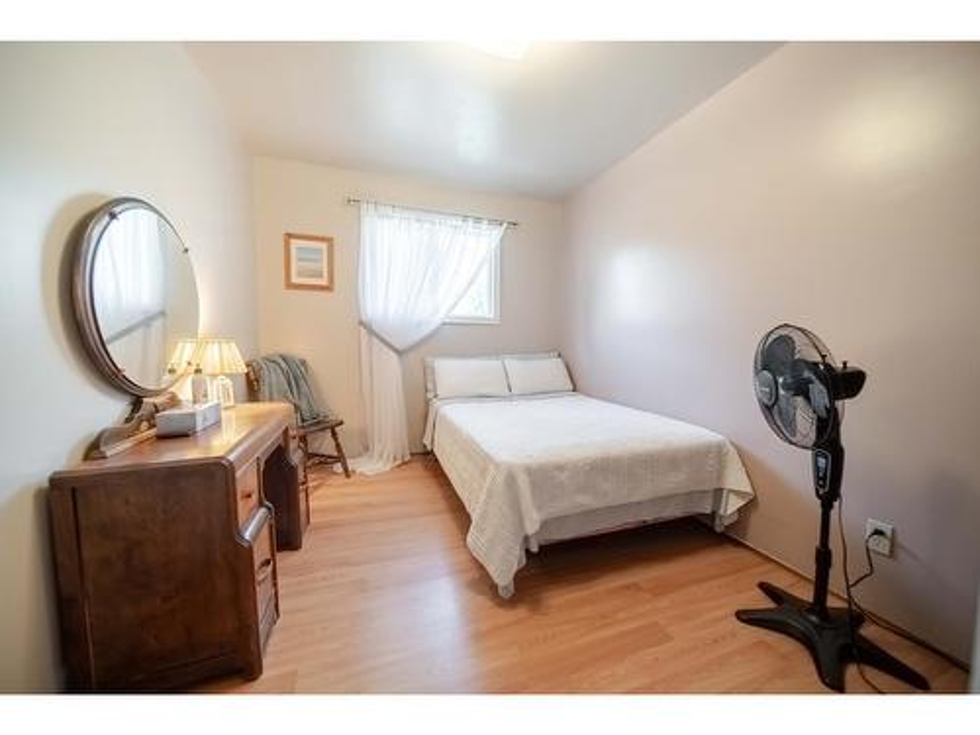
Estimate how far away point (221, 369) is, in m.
1.62
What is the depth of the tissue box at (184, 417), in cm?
126.3
